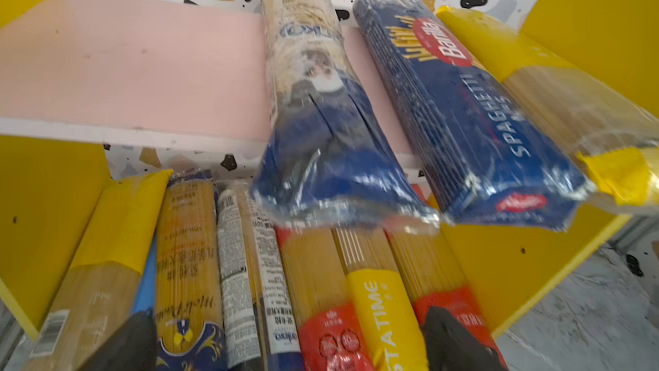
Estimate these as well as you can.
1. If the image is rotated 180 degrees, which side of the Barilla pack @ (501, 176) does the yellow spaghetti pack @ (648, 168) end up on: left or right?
left
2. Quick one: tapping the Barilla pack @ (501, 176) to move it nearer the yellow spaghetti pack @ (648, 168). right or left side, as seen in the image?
left
